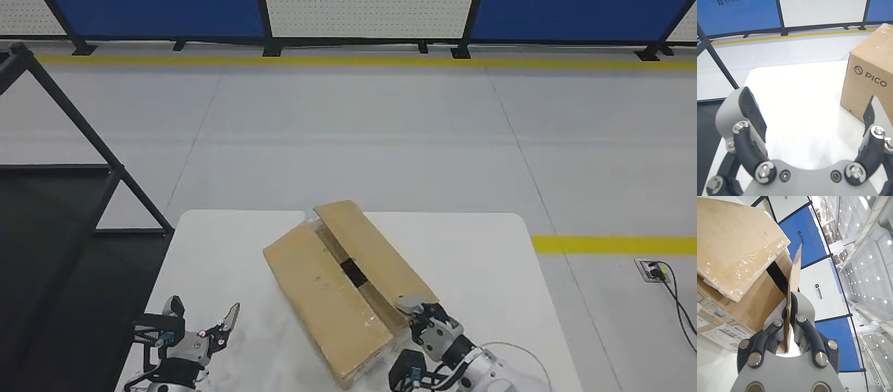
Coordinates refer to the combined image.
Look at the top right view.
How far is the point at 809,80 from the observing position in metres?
0.407

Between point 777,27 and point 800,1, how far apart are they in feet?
1.791

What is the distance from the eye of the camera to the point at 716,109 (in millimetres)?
734

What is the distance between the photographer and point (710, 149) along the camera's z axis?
0.584 meters

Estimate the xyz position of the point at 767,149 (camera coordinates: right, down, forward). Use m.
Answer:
(-0.060, 0.115, 0.286)

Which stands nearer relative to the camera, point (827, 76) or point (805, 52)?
point (827, 76)

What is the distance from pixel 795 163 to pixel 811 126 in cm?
9.0

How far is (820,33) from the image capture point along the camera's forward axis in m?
2.021

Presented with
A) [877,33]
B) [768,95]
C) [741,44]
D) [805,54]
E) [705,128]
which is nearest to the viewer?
[877,33]

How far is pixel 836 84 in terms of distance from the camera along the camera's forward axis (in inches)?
14.79

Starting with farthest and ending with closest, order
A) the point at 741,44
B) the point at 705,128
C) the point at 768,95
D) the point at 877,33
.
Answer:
1. the point at 741,44
2. the point at 705,128
3. the point at 768,95
4. the point at 877,33

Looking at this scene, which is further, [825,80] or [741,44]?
[741,44]

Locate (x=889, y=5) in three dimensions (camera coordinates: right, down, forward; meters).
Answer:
(1.559, -1.544, 1.663)

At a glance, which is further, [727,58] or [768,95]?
[727,58]

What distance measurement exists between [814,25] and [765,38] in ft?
2.912

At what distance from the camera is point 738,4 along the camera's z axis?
182.6 cm

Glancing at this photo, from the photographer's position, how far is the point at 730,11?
190.2 cm

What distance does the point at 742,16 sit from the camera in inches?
77.04

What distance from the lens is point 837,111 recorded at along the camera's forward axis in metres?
0.317

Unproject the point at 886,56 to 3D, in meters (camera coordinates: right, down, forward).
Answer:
(0.148, -0.068, 0.174)

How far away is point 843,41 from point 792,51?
0.811m

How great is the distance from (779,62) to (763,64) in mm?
203

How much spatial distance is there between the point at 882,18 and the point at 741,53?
2448 mm
